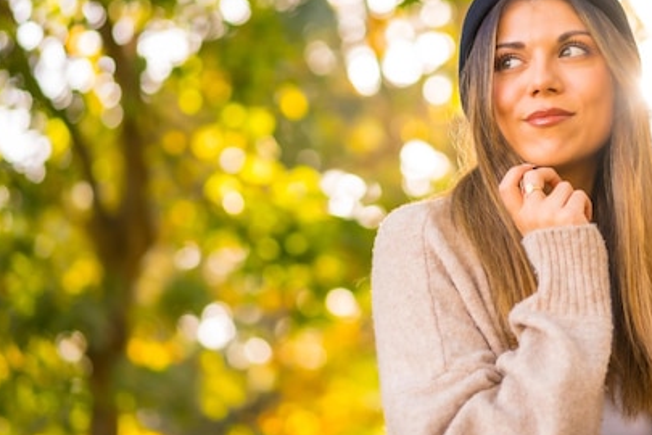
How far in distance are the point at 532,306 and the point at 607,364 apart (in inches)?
8.2

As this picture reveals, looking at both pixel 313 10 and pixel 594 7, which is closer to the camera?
pixel 594 7

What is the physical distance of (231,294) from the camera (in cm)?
976

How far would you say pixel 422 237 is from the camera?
93.9 inches

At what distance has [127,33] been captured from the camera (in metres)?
6.34

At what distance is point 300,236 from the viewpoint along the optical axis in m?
6.43

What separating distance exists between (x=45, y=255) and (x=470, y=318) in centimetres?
513

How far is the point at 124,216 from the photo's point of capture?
6.66 meters

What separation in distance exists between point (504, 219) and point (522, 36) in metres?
0.37

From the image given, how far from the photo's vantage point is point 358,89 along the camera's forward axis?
9145 mm

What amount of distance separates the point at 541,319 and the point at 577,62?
0.60 metres

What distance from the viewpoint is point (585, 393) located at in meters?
2.01

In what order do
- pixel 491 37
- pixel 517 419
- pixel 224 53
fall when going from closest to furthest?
1. pixel 517 419
2. pixel 491 37
3. pixel 224 53

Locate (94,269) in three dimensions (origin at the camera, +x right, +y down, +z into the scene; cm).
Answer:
(-144, 32, 778)

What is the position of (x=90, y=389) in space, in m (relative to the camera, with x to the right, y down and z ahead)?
(-1.22, 0.89, 6.51)

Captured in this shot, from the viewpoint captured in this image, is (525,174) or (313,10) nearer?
(525,174)

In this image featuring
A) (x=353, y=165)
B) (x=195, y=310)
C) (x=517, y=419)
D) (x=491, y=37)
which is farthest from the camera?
(x=353, y=165)

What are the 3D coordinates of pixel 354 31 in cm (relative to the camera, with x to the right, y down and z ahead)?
(21, -132, 877)

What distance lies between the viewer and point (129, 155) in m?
6.61

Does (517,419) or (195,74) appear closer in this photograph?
(517,419)

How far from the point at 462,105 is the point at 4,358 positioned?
425 centimetres

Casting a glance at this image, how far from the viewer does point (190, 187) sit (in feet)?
23.9

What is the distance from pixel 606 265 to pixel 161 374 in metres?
5.23
